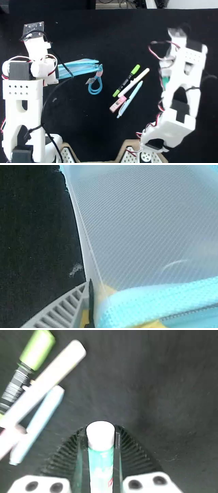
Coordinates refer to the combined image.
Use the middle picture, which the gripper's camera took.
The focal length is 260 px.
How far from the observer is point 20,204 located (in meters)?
0.265

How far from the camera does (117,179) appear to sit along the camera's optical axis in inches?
9.65

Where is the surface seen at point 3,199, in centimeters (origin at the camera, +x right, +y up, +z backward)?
(-10.5, 4.7, -26.3)

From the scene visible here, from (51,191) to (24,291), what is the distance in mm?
109

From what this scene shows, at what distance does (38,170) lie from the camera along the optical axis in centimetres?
26.2

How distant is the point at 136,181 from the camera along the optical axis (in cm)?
24.4

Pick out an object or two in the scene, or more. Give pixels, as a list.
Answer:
- pouch [171, 221]

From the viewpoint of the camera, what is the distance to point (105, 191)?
0.241 meters

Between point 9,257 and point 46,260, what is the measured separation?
0.120 feet

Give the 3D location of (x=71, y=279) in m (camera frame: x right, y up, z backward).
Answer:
(-0.040, -0.035, -0.274)

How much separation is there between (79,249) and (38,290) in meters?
0.061

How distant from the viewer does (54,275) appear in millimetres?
273

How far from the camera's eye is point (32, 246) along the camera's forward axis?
0.269m

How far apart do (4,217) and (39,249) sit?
4.6 centimetres

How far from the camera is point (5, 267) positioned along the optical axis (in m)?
0.271
